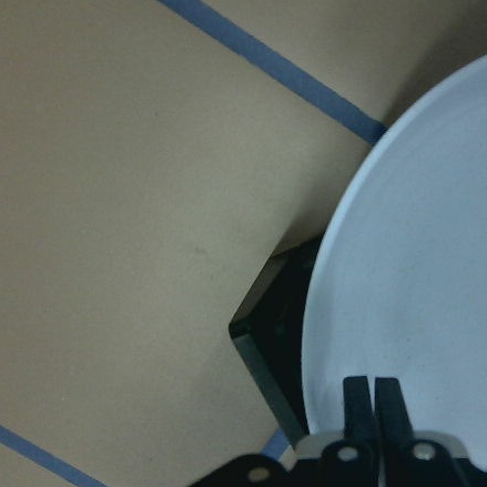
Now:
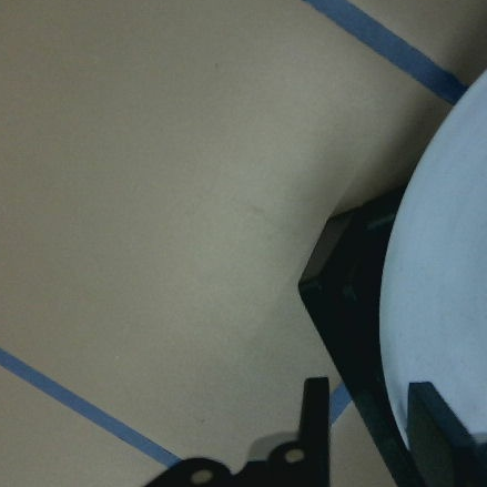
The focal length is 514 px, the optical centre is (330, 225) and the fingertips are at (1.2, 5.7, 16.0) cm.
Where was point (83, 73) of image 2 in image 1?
[25, 123]
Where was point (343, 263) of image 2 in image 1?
[274, 303]
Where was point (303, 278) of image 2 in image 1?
[233, 320]
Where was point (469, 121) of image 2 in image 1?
[384, 171]
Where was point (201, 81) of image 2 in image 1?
[141, 129]
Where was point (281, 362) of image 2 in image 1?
[227, 398]
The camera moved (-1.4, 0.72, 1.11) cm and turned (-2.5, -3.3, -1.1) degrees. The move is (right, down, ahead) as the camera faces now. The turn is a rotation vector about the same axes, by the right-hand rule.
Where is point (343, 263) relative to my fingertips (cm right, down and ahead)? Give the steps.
Same point in image 1: (274, 303)
Lens distortion: small
With the camera's turn undone = (274, 303) rotated by (2.5, 3.3, 1.1) degrees = (303, 279)
Parallax in x = 303 − 343 = -40 px
Pixels from centre = 303 − 330 = -27 px
Depth = (focal length × move right − pixels from centre × move ahead) / parallax = (514 × (-1.4) − (-27) × 1.11) / (-40) = (-719.6 − (-29.97)) / (-40) = -689.63 / (-40) = 17.2 cm
Right of the camera = (x − centre x) × depth / focal length = (343 − 330) × 17.2 / 514 = 0.4 cm
Down from the camera = (y − centre y) × depth / focal length = (263 − 225) × 17.2 / 514 = 1.3 cm
From the fingertips = (right, down, depth) − fingertips = (0.4, 1.3, 17.2) − (1.2, 5.7, 16.0) = (-0.8, -4.4, 1.2) cm
Between the fingers? no
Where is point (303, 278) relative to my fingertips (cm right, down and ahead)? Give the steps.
Same point in image 1: (233, 320)
Lens distortion: small
With the camera's turn undone = (233, 320) rotated by (2.5, 3.3, 1.1) degrees = (262, 295)
Parallax in x = 262 − 303 = -41 px
Pixels from centre = 262 − 330 = -68 px
Depth = (focal length × move right − pixels from centre × move ahead) / parallax = (514 × (-1.4) − (-68) × 1.11) / (-41) = (-719.6 − (-75.48)) / (-41) = -644.12 / (-41) = 15.7 cm
Right of the camera = (x − centre x) × depth / focal length = (303 − 330) × 15.7 / 514 = -0.8 cm
Down from the camera = (y − centre y) × depth / focal length = (278 − 225) × 15.7 / 514 = 1.6 cm
From the fingertips = (right, down, depth) − fingertips = (-0.8, 1.6, 15.7) − (1.2, 5.7, 16.0) = (-2.0, -4.1, -0.3) cm
Between the fingers? no
